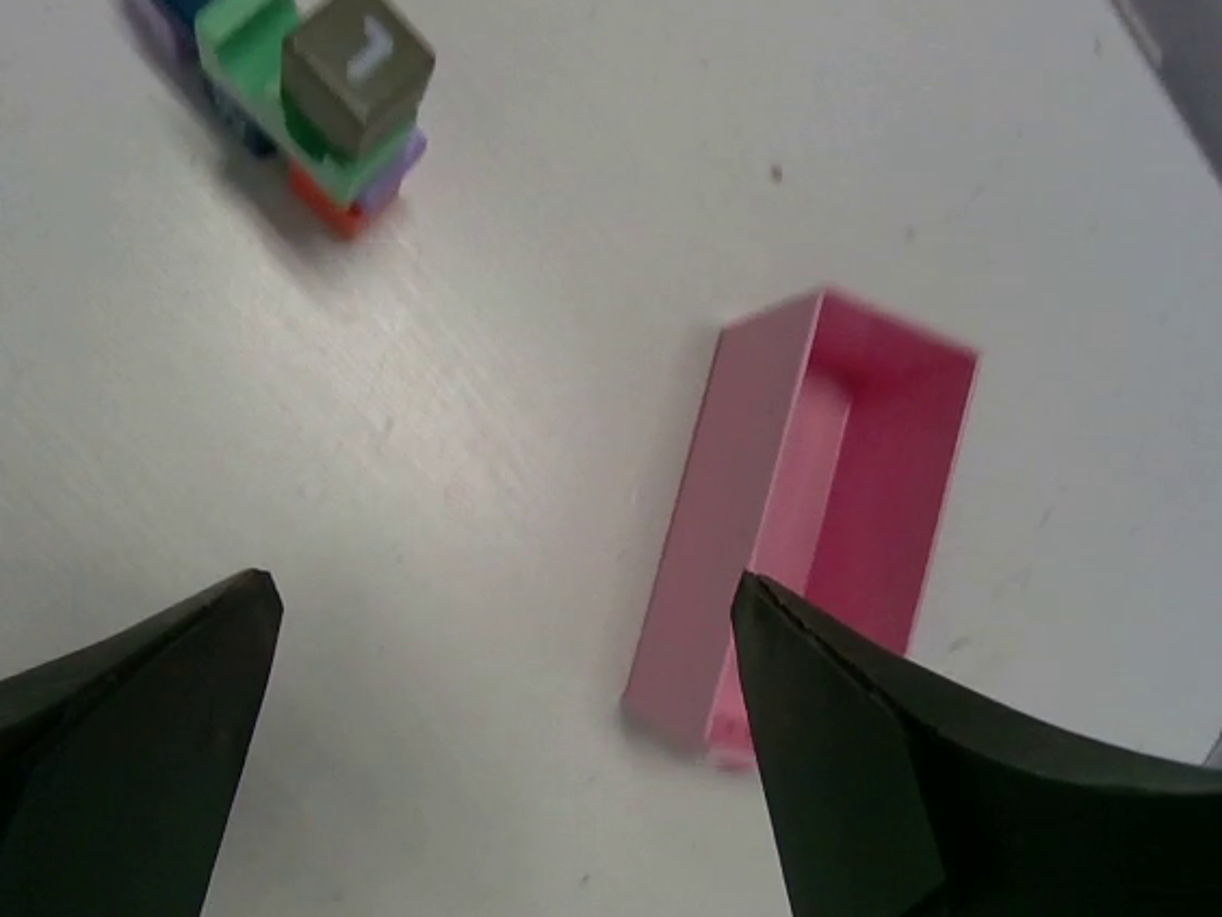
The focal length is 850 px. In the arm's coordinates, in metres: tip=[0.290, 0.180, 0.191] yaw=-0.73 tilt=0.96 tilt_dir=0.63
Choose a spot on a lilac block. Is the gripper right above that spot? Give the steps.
Lilac block: at (165, 31)
Going straight down, the gripper lands at: (387, 562)
Error right in the picture ~ -0.080 m
Error up in the picture ~ 0.179 m
Picture right, in the arm's axes = (cos(yaw), sin(yaw)) = (cos(-0.73), sin(-0.73)) = (0.745, -0.667)
Picture up, in the arm's axes = (-sin(yaw), cos(yaw)) = (0.667, 0.745)
Move = error right * picture right + error up * picture up = -0.080 * (0.745, -0.667) + 0.179 * (0.667, 0.745) = (0.060, 0.187) m
New position = tip + move = (0.290, 0.180) + (0.060, 0.187) = (0.350, 0.367) m
Length of the move = sqrt(0.060**2 + 0.187**2) = 0.196 m
Lined up (within 0.02 m)? 0.196 >= 0.02, so no
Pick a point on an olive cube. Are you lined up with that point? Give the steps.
Olive cube: at (358, 68)
Going straight down, the gripper lands at: (387, 562)
Error right in the picture ~ -0.022 m
Error up in the picture ~ 0.129 m
Picture right, in the arm's axes = (cos(yaw), sin(yaw)) = (cos(-0.73), sin(-0.73)) = (0.745, -0.667)
Picture up, in the arm's axes = (-sin(yaw), cos(yaw)) = (0.667, 0.745)
Move = error right * picture right + error up * picture up = -0.022 * (0.745, -0.667) + 0.129 * (0.667, 0.745) = (0.070, 0.111) m
New position = tip + move = (0.290, 0.180) + (0.070, 0.111) = (0.360, 0.291) m
Length of the move = sqrt(0.070**2 + 0.111**2) = 0.131 m
Lined up (within 0.02 m)? 0.131 >= 0.02, so no
